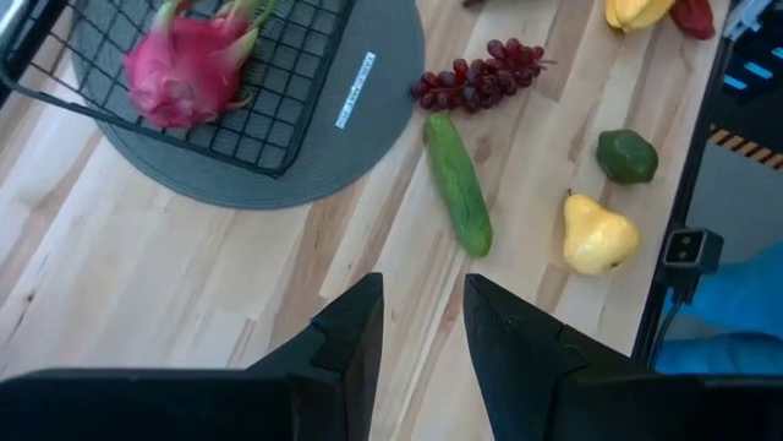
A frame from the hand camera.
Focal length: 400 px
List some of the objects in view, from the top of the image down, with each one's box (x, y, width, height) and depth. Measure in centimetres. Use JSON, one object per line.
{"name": "black wire basket", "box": [0, 0, 355, 178], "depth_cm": 40.6}
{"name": "pink dragon fruit", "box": [125, 0, 150, 129], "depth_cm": 33.5}
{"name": "gray round placemat", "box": [98, 0, 327, 209], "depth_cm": 42.9}
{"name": "red grape bunch", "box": [411, 38, 136, 75], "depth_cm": 44.1}
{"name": "green cucumber", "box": [425, 113, 68, 144], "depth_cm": 41.3}
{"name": "green avocado", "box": [596, 130, 62, 54], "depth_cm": 43.7}
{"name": "yellow pear", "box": [564, 194, 77, 82], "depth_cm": 39.8}

